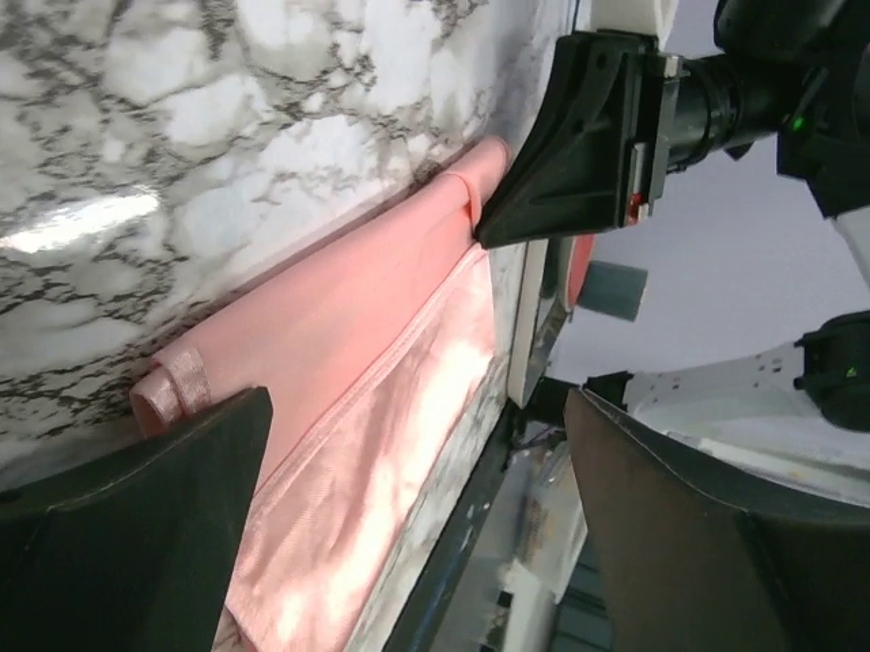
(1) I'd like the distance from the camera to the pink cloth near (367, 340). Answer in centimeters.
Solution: 21.2 centimeters
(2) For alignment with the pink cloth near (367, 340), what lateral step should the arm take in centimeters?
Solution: 2.2 centimeters left
